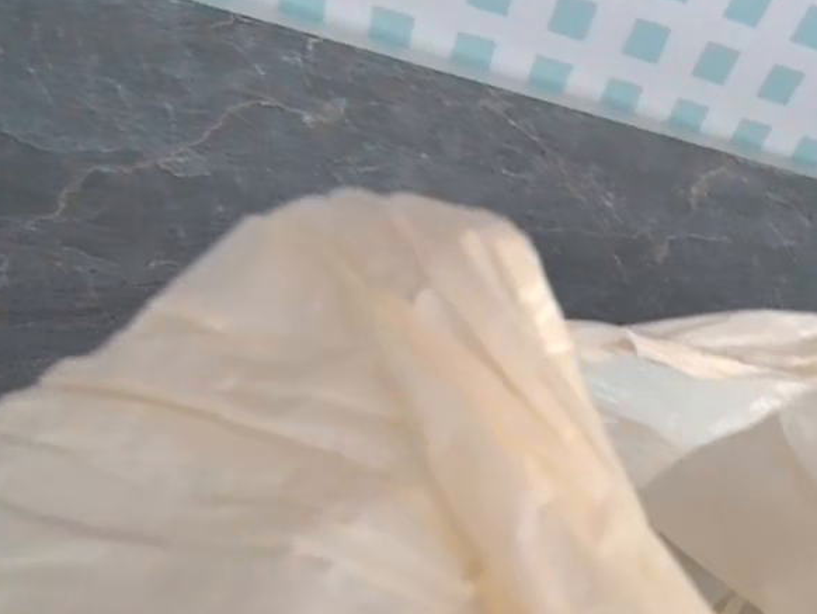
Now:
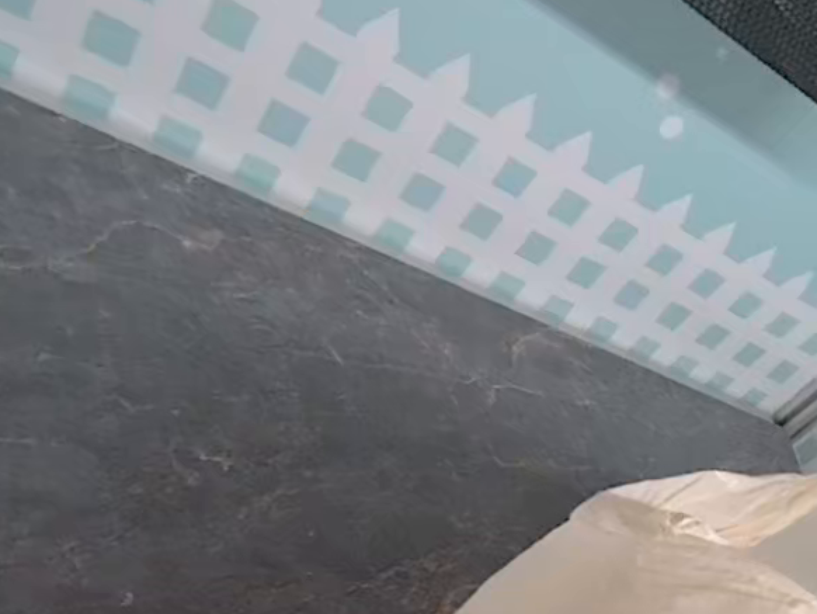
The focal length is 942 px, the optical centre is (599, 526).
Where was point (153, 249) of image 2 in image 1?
[272, 130]
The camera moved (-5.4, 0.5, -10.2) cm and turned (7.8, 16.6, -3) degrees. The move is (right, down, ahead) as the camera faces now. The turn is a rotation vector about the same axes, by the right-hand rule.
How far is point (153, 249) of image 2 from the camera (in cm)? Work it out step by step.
In image 1: (272, 130)
Lens distortion: small, but non-square pixels can throw off triangulation
Depth ≈ 62.3 cm
